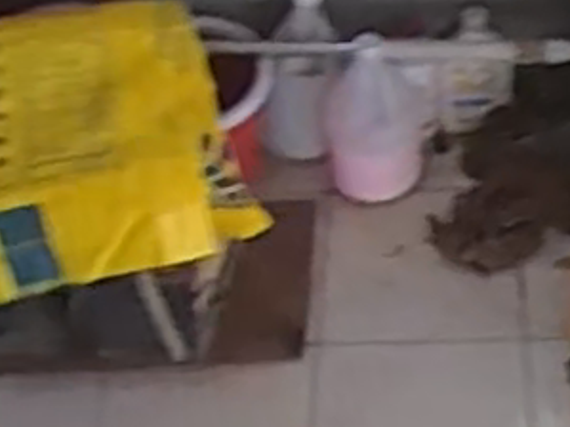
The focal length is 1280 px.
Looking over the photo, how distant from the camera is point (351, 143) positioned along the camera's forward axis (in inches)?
83.04

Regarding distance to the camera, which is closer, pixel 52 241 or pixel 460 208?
pixel 52 241

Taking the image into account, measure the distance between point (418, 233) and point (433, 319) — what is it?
0.196 meters

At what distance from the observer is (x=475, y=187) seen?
2093 millimetres

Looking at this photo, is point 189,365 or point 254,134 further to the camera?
point 254,134

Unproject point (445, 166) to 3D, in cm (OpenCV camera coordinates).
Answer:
(26.9, -7.8, 214.9)

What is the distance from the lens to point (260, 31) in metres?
2.129

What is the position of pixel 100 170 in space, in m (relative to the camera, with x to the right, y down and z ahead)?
(-0.243, -0.057, 1.743)

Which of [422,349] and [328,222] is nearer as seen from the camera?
[422,349]

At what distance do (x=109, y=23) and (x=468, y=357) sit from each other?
70.0 centimetres

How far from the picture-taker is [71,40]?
1805 millimetres

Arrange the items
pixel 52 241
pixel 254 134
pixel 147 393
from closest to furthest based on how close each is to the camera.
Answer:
pixel 52 241 → pixel 147 393 → pixel 254 134

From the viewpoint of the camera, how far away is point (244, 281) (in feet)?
6.769

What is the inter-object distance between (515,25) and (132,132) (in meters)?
0.694

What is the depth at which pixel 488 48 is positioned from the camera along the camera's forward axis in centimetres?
207.1

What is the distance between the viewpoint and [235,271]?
2062 millimetres

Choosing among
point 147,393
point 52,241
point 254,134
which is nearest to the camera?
point 52,241

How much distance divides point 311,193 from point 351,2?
32.7 centimetres

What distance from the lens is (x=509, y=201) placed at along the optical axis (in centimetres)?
206.9

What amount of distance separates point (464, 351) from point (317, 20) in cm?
59.6

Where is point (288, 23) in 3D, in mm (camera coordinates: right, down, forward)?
(6, -309, 2098)

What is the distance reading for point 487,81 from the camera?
2114mm

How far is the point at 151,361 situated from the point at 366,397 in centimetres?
34.0
